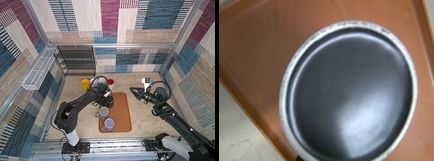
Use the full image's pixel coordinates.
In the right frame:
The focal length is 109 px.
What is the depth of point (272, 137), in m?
0.15
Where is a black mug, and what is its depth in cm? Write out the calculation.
Location: (347, 94)
Opposite edges: (282, 79), (412, 115)
Span in the image = √((412 − 282)² + (115 − 79)²) = 135 px
Real span ≈ 7.8 cm
Depth = focal length × real span / span in the image = 109 × 7.8 / 135 = 6.3 cm
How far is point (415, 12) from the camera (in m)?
0.16
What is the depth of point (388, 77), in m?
0.06
